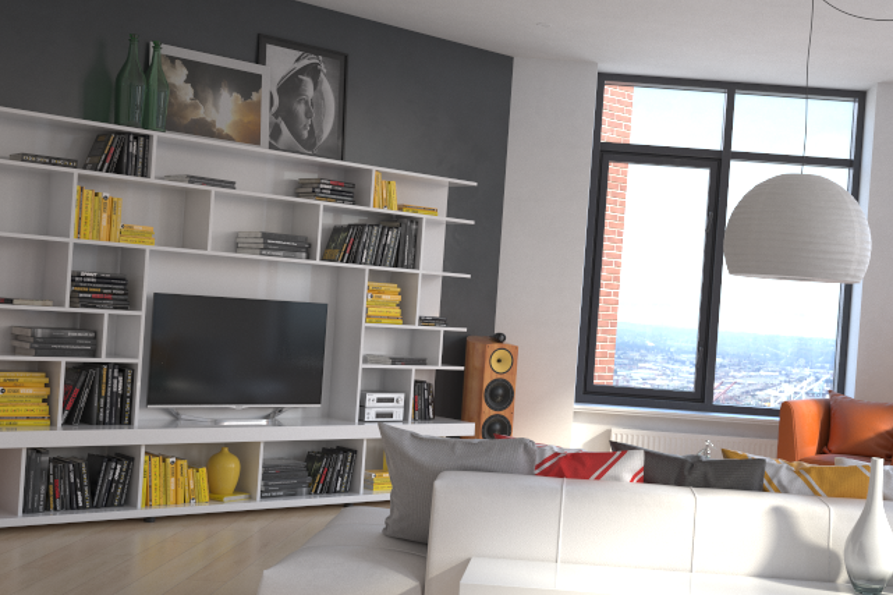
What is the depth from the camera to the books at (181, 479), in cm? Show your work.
Edges: (181, 459), (181, 504)
Real size parallel to the image plane: about 24.4 cm
Apparent size = 504 - 459 = 45 px
Focal length: about 1240 px
Depth = focal length * real size / apparent size = 1240 * 24.4 / 45 = 672.4 cm
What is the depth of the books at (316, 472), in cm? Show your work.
Edges: (315, 450), (313, 494)
Real size parallel to the image plane: about 26.2 cm
Apparent size = sqrt((315 - 313)^2 + (494 - 450)^2) = 44 px
Depth = focal length * real size / apparent size = 1240 * 26.2 / 44 = 738.4 cm
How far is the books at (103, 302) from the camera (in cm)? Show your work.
Edges: (69, 302), (129, 304)
Real size parallel to the image plane: about 31.1 cm
Apparent size = sqrt((129 - 69)^2 + (304 - 302)^2) = 60 px
Depth = focal length * real size / apparent size = 1240 * 31.1 / 60 = 642.7 cm
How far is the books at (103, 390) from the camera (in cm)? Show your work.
Edges: (104, 364), (100, 425)
Real size parallel to the image plane: about 32.5 cm
Apparent size = sqrt((104 - 100)^2 + (425 - 364)^2) = 61 px
Depth = focal length * real size / apparent size = 1240 * 32.5 / 61 = 660.7 cm
